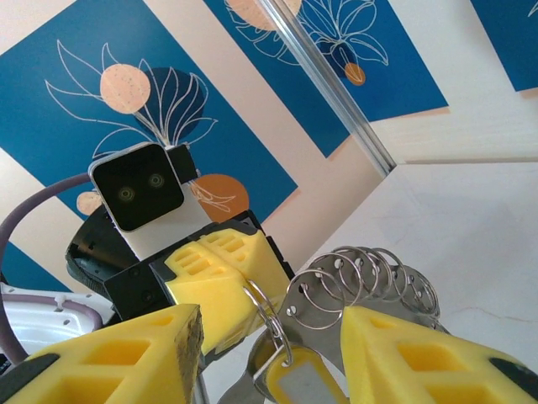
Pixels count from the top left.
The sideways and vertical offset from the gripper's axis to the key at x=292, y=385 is 0.008 m right and 0.045 m down.
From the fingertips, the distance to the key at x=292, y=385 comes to 0.047 m.
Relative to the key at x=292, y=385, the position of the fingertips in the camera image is higher.
